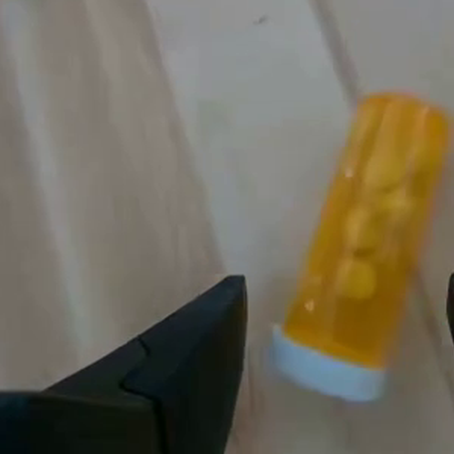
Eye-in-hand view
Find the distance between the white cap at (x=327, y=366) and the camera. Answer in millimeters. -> 105 mm
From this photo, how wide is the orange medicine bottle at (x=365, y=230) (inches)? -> 1.0 in
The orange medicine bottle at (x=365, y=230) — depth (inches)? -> 4.3 in
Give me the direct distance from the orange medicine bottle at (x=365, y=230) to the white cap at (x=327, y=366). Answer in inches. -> 1.2 in
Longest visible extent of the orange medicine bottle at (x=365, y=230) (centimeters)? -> 7.0 cm
